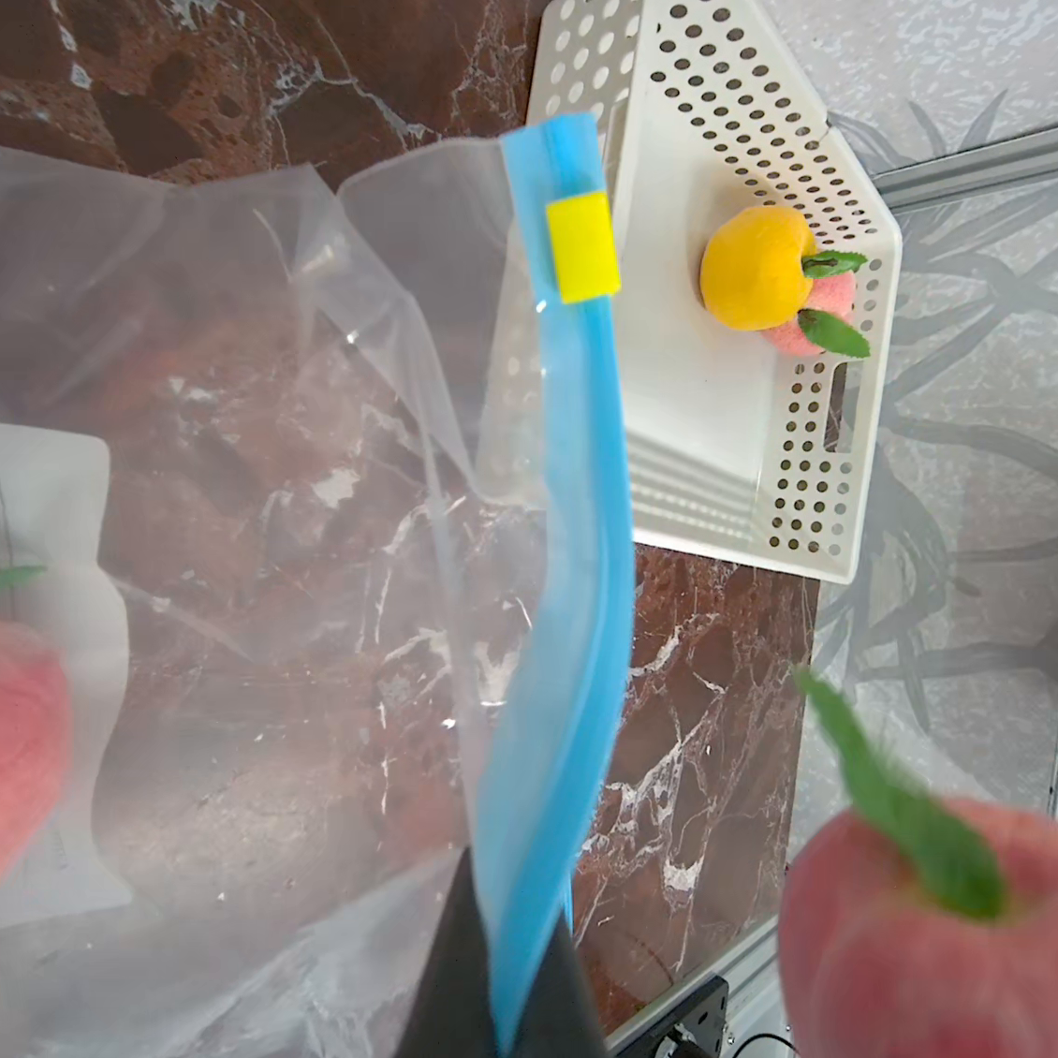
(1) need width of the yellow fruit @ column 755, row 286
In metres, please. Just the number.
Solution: 0.064
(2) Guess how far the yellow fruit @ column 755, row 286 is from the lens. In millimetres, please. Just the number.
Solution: 407
